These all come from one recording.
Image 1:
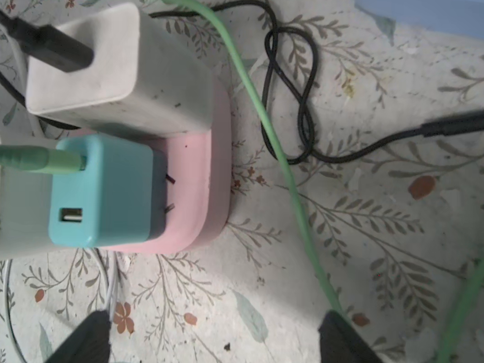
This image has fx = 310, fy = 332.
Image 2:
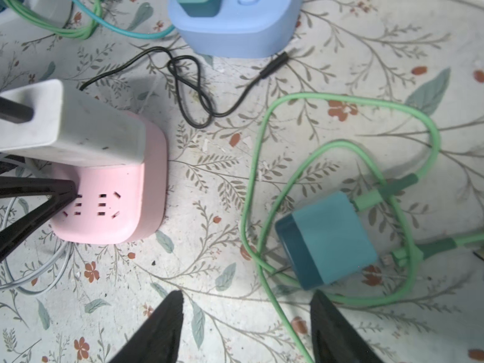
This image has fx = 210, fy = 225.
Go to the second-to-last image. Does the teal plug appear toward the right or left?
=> Left
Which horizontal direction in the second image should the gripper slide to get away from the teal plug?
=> Left
